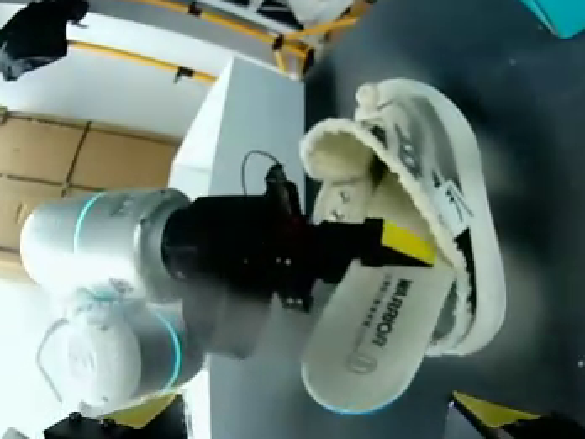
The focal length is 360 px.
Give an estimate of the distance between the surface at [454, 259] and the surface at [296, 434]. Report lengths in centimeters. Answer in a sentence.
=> From the surface at [454, 259] to the surface at [296, 434] it is 33.0 cm.
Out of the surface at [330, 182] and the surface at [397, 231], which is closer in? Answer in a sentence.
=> Between the surface at [330, 182] and the surface at [397, 231], the one more in the foreground is the surface at [397, 231].
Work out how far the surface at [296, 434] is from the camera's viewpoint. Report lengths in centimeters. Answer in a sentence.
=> The range from the camera to the surface at [296, 434] is 39.3 cm.
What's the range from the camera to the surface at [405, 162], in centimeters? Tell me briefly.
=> The surface at [405, 162] sits 22.1 cm from the camera.
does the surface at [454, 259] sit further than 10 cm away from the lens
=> Yep
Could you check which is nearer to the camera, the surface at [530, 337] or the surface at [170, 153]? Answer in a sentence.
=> Measured from the camera, the closer of the surface at [530, 337] and the surface at [170, 153] is the surface at [530, 337].
